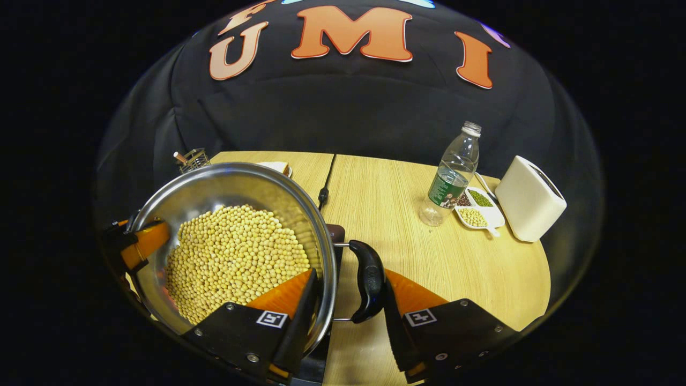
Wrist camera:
What's the camera depth reading for the spot at (235, 247) (m)?
Close to 0.159 m.
Where along the depth axis is the spot at (260, 133), counting from the camera (m)?
0.522 m or so.
The spot at (337, 213) or the spot at (275, 174), farther from camera?
The spot at (337, 213).
For the log: distance between the spot at (337, 213) and the spot at (235, 247) (m)?
0.202 m
